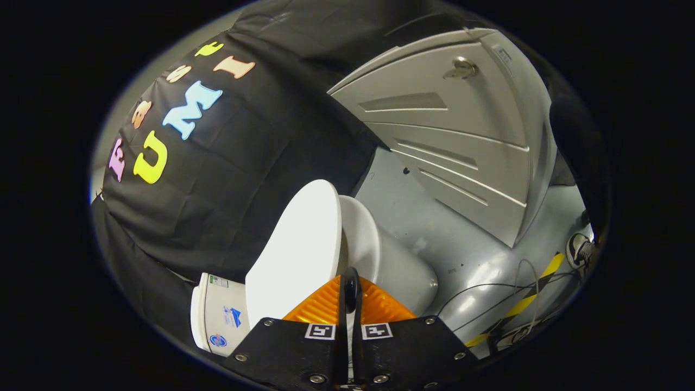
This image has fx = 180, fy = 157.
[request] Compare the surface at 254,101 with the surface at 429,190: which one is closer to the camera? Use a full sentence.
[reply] Of the surface at 254,101 and the surface at 429,190, the camera is closer to the surface at 429,190.
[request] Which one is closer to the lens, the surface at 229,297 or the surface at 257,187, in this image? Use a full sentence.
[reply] Between the surface at 229,297 and the surface at 257,187, the lens is nearest to the surface at 229,297.
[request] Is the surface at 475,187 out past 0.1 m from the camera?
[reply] Yes.
